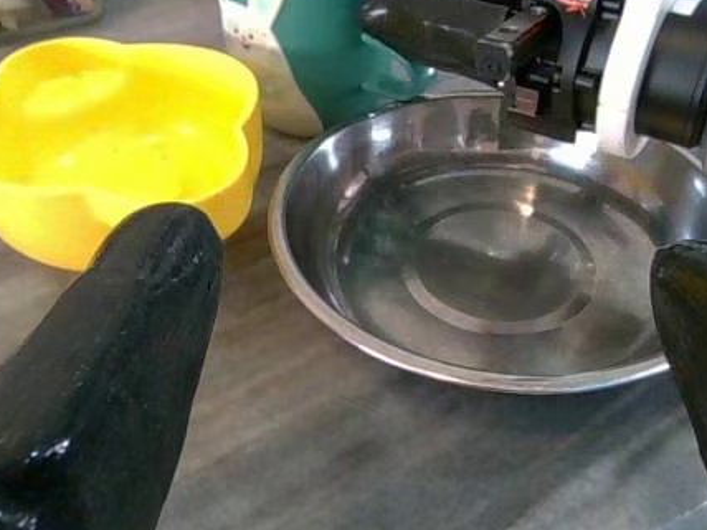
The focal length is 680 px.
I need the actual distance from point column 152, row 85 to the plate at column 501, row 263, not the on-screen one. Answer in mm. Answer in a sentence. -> The plate at column 501, row 263 lies at a distance from point column 152, row 85 of about 159 mm.
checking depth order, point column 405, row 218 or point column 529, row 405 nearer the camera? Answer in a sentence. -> Checking point column 405, row 218 against point column 529, row 405, the one with less depth is point column 529, row 405.
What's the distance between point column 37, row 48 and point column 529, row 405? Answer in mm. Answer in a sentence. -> The segment joining point column 37, row 48 and point column 529, row 405 has a length of 235 mm.
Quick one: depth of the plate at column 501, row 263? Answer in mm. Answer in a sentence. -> The distance from the camera to the plate at column 501, row 263 is 246 mm.
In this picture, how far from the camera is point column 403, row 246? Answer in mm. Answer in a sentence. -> Looking through the camera, point column 403, row 246 is about 251 mm away.
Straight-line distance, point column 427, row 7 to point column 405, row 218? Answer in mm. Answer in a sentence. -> From point column 427, row 7 to point column 405, row 218 it is 80 mm.
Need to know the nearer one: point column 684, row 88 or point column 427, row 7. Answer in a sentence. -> The nearer to the camera, of point column 684, row 88 and point column 427, row 7, is point column 684, row 88.
